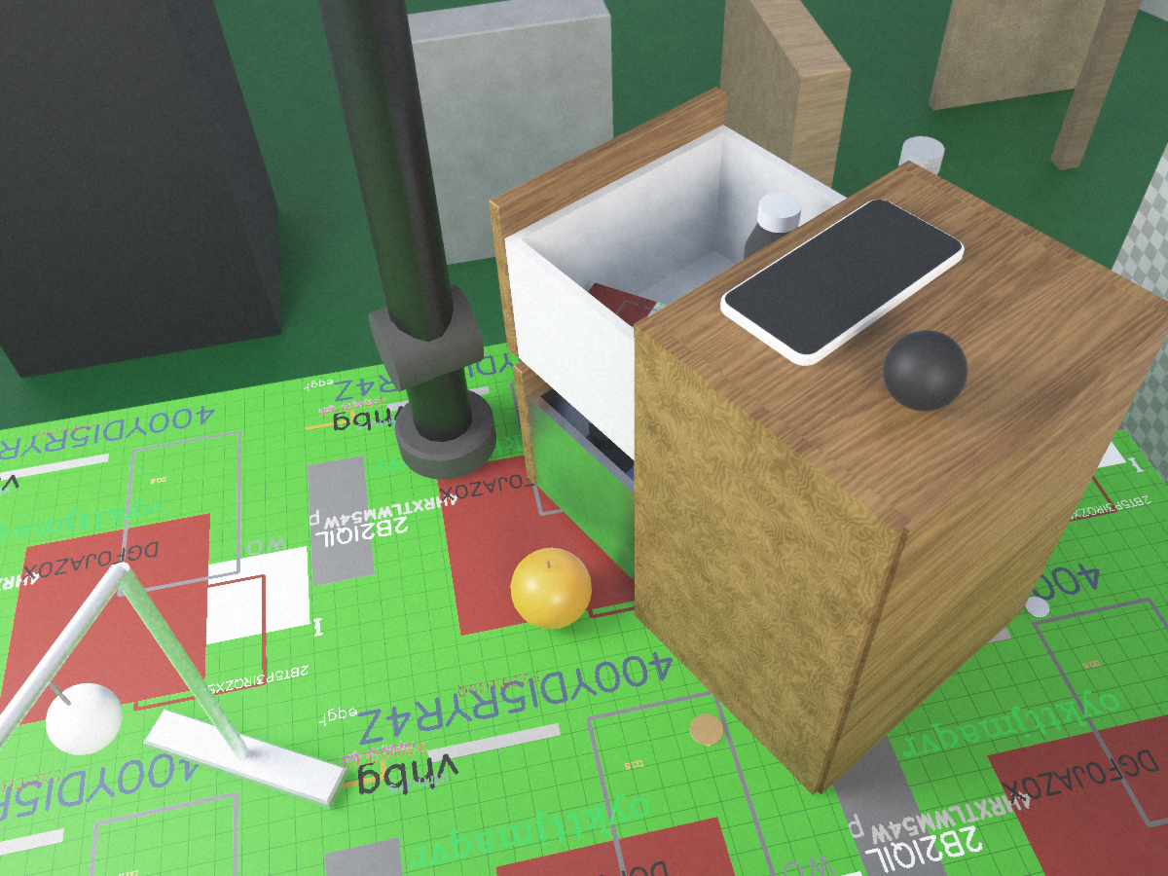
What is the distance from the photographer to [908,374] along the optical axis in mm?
541

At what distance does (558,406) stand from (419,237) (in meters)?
0.191

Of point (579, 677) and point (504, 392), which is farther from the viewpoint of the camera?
point (504, 392)

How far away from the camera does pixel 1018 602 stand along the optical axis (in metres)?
0.822

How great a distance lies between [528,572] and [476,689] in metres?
0.101

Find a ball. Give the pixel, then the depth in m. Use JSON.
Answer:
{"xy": [84, 719], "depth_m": 0.582}

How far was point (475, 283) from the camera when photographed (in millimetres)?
2374

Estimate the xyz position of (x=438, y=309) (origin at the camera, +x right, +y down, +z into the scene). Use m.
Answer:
(-0.117, -0.104, 0.841)

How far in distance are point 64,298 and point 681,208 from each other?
1688mm

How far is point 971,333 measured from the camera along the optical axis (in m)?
0.605

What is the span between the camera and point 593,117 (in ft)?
7.242

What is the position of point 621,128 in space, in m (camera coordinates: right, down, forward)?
(0.099, -0.817, 2.760)

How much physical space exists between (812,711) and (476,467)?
40.5 centimetres

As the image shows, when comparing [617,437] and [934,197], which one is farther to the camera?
[617,437]

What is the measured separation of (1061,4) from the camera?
8.517 feet

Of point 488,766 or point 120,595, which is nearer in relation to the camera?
point 488,766

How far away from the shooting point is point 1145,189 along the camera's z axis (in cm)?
250.6

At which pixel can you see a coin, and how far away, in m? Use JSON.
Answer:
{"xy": [1037, 606], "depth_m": 0.858}

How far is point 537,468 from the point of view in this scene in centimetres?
92.7
